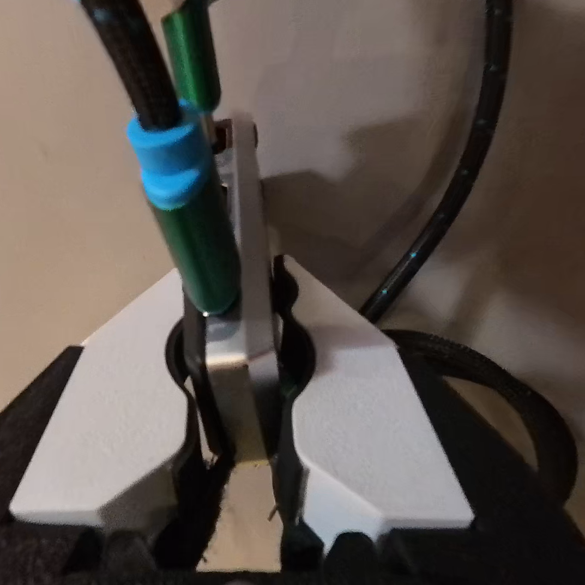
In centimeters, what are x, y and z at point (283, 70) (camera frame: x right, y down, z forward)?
(-0.5, -7.2, 14.6)

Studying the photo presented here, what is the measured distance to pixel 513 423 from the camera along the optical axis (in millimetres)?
187

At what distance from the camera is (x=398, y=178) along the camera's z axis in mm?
156

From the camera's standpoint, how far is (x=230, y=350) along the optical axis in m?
0.077

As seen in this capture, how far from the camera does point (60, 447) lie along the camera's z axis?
67 mm

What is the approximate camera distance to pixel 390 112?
0.487ft

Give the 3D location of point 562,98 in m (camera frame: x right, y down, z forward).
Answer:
(0.077, -0.057, 0.144)

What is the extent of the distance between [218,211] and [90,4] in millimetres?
30

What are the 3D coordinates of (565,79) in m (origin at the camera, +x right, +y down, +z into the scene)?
(0.077, -0.061, 0.142)

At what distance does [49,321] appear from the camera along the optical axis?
0.192 metres

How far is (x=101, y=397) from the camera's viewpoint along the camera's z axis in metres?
0.077

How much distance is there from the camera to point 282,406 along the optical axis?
85 mm

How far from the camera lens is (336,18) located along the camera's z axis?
0.140 meters
